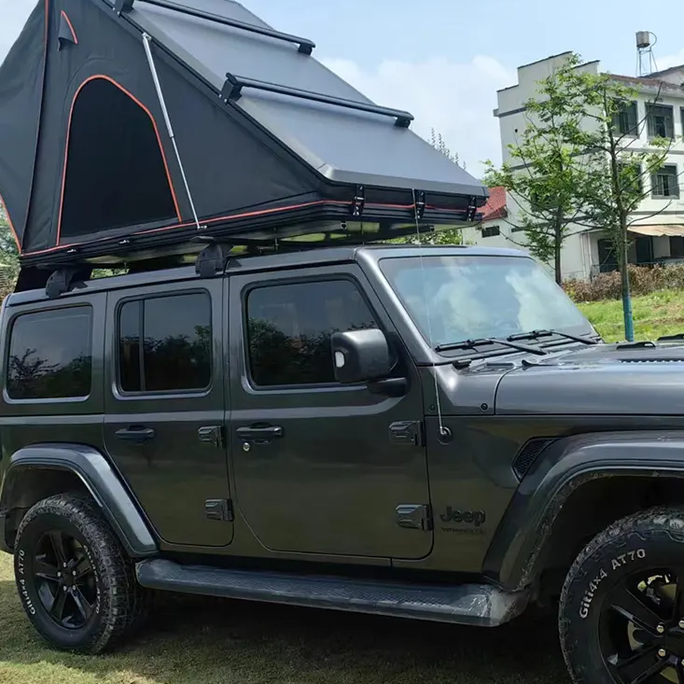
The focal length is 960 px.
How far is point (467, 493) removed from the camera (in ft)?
12.5

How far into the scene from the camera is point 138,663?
4974mm

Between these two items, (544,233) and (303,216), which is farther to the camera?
(544,233)

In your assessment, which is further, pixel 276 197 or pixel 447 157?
pixel 447 157

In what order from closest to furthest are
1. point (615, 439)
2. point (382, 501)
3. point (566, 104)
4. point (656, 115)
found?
1. point (615, 439)
2. point (382, 501)
3. point (566, 104)
4. point (656, 115)

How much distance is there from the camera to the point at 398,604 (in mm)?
3941

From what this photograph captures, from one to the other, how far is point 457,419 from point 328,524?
2.75ft

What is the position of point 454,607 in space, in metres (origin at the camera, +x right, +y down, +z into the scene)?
(0.45, 1.05, 3.76)

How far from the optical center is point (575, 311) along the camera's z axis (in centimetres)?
498

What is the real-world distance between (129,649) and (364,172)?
2844 millimetres

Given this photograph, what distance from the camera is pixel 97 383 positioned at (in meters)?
5.26

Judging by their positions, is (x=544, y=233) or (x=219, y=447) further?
(x=544, y=233)

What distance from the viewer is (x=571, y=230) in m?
40.4

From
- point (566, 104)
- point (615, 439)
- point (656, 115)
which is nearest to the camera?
point (615, 439)

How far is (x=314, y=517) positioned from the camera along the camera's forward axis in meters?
4.30

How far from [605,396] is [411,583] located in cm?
121

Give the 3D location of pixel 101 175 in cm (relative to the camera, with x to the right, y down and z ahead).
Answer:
(-128, -88, 522)

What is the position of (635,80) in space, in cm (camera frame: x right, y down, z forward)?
(1215, -1080, 3952)

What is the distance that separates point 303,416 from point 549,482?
125cm

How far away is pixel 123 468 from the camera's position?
5.10 meters

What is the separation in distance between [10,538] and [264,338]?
2.28 metres

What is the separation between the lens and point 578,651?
346cm

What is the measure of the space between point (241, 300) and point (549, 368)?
1.59 meters
